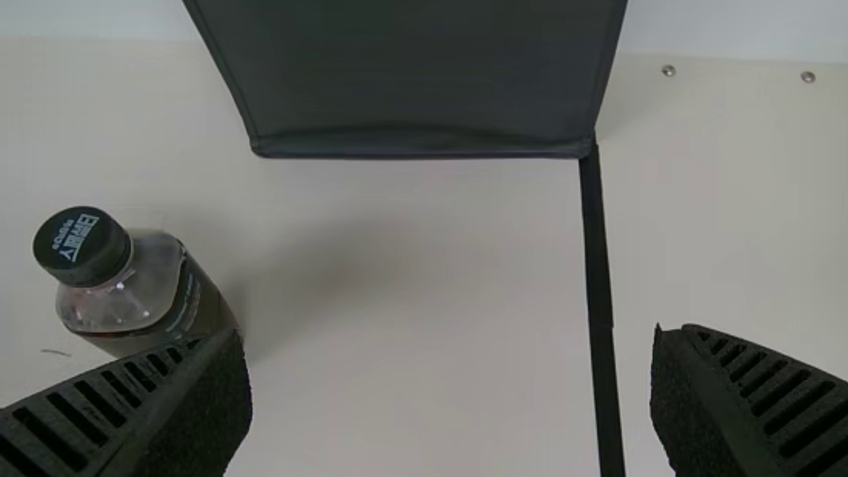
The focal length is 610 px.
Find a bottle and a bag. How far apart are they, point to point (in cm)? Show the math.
Bottle: at (134, 294), depth: about 32.6 cm
Bag: at (357, 45), depth: about 41.4 cm
Gap in the image plane: about 20.1 cm
Depth gap = 41.4 - 32.6 = 8.8 cm
Total distance = sqrt(gap in the image plane^2 + depth gap^2) = sqrt(20.1^2 + 8.8^2) = 21.9 cm
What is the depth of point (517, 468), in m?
0.422
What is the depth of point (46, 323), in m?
0.453
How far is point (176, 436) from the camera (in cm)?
8.8
